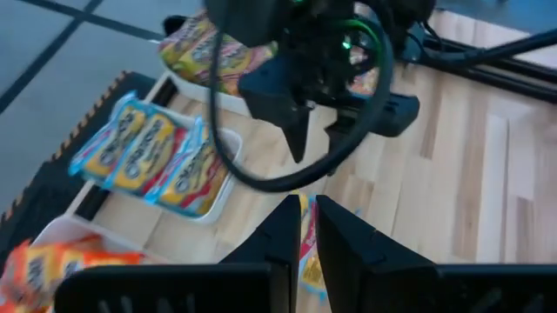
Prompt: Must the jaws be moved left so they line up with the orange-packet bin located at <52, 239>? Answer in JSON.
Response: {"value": true}

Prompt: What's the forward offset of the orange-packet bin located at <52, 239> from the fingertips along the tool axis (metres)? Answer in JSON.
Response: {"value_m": 0.195}

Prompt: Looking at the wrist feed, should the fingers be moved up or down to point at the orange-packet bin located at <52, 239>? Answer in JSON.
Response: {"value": "down"}

